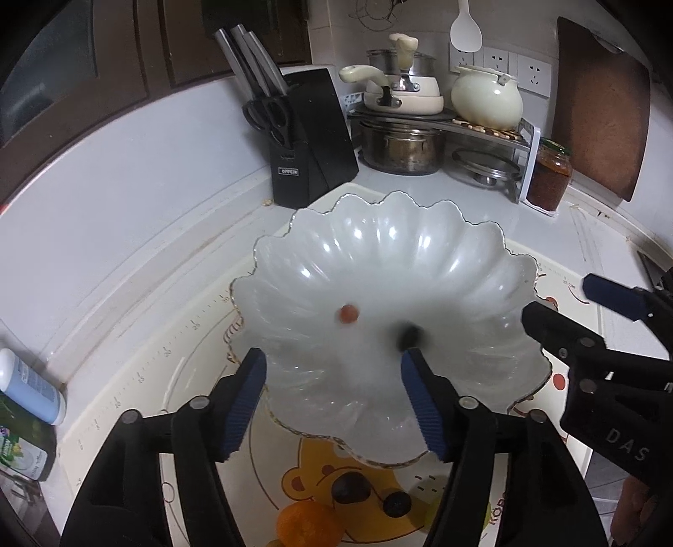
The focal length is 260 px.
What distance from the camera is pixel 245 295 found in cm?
21.5

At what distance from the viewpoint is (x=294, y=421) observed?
0.137 metres

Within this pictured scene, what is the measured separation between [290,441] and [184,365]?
142 millimetres

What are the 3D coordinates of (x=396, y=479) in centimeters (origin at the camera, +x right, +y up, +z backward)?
(4.8, -14.9, -15.4)

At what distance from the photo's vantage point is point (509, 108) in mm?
320

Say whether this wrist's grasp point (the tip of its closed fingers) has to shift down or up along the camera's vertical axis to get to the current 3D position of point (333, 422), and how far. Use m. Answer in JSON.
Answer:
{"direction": "down", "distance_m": 0.057}

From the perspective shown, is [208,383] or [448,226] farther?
[448,226]

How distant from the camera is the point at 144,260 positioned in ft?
0.994

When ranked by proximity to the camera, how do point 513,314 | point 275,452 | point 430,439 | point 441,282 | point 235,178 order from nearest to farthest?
1. point 430,439
2. point 275,452
3. point 513,314
4. point 441,282
5. point 235,178

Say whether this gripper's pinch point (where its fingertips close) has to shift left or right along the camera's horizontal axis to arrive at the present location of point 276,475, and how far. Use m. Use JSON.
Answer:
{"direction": "left", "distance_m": 0.045}

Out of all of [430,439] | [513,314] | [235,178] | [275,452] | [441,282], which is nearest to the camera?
[430,439]

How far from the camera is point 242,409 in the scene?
0.080m

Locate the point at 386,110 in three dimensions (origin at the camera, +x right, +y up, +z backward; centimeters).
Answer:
(10.6, 35.2, -42.5)

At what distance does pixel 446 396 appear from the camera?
7.6cm

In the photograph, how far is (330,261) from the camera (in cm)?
29.1

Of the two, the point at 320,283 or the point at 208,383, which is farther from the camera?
the point at 320,283

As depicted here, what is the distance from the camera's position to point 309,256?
0.283m

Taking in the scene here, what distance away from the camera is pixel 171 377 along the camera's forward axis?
8.96 inches

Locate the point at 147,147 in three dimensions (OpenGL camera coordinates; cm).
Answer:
(-25.3, 18.8, -24.6)

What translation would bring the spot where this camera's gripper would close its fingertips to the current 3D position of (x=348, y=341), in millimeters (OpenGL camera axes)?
(14, -17, -108)

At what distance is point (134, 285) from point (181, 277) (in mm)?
77

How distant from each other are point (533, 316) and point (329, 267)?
21.7cm

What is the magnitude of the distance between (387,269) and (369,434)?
193mm

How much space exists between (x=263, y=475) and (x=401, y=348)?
16.5 centimetres

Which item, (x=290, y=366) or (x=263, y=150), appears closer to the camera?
(x=290, y=366)

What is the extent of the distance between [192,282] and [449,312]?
33.0cm

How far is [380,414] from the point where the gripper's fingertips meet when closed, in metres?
0.088
